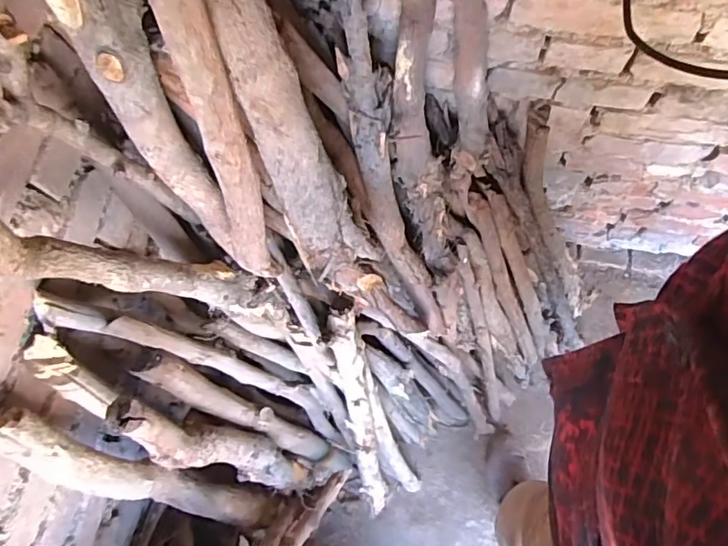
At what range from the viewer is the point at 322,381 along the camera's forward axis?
960 millimetres

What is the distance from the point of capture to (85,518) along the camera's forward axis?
0.74 meters

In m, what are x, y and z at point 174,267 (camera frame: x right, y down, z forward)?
(-0.221, -0.007, 0.647)

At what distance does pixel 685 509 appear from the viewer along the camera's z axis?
0.18 meters

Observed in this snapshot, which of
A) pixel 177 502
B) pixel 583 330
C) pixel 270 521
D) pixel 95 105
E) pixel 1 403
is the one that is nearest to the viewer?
pixel 1 403

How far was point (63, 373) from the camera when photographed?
617mm

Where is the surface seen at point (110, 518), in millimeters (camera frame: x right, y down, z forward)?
(-365, 354, 803)

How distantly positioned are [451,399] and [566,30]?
2.409 ft

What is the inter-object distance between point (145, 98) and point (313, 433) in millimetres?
675

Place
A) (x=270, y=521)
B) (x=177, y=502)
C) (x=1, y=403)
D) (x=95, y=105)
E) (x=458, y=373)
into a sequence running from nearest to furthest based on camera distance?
(x=1, y=403), (x=95, y=105), (x=177, y=502), (x=270, y=521), (x=458, y=373)

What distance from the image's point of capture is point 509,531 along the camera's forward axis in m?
0.74

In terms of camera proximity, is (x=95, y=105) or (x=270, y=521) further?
(x=270, y=521)

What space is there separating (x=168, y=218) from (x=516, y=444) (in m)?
0.85

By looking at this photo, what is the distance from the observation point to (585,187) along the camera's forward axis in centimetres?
105.5

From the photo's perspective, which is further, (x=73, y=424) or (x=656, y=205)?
(x=656, y=205)

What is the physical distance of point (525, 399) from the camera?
46.39 inches

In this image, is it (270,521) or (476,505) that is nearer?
(270,521)

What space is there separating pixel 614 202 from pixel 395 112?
22.30 inches

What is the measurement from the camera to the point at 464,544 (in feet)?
3.65

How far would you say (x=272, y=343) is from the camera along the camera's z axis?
89.8 cm

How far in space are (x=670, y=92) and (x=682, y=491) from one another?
29.41 inches

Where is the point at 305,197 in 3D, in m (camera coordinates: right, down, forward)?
(-0.064, -0.083, 0.600)

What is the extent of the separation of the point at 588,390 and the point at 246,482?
65.4 centimetres
